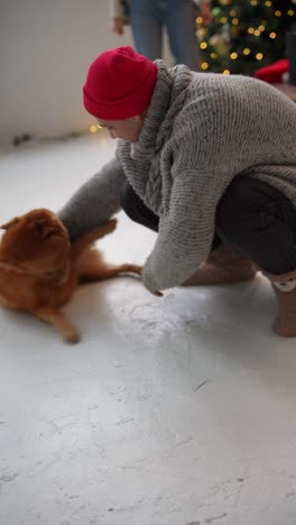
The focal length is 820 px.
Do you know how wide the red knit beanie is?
About 0.20 m.
